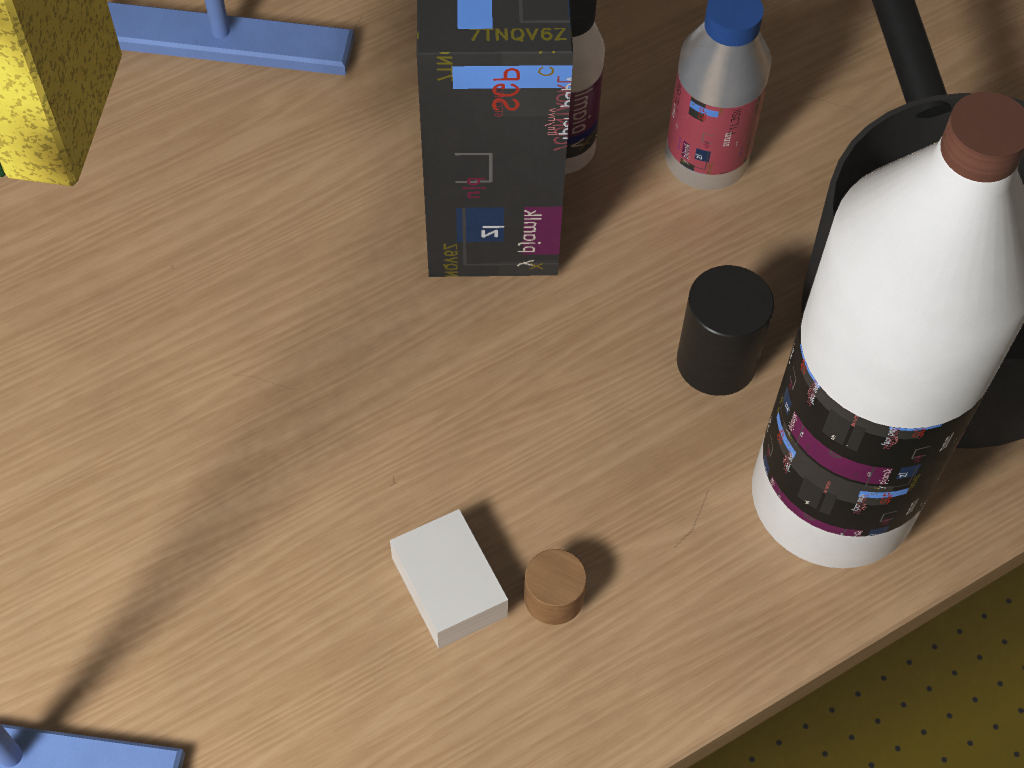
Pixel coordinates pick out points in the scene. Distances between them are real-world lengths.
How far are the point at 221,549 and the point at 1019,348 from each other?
0.451 meters

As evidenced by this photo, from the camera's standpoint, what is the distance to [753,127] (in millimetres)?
933

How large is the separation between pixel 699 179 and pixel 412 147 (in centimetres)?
17.2

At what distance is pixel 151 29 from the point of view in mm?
1008

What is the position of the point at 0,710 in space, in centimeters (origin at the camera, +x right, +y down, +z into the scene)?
(-25.2, 16.1, 80.7)

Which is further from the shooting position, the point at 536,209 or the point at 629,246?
the point at 629,246

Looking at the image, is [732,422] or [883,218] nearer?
[883,218]

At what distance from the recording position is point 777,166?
3.209ft

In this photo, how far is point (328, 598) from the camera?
838 millimetres

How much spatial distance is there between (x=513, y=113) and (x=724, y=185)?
0.664 ft

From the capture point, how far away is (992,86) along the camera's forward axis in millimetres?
1011

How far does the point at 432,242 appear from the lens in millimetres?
905

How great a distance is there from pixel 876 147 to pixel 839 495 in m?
0.220

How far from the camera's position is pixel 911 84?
2.924 feet

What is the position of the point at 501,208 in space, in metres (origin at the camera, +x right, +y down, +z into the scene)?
(-0.006, -0.094, 0.878)

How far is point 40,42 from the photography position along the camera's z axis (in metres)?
0.610

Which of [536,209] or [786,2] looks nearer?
[536,209]

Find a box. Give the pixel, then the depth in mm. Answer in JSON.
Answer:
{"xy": [494, 133], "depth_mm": 822}
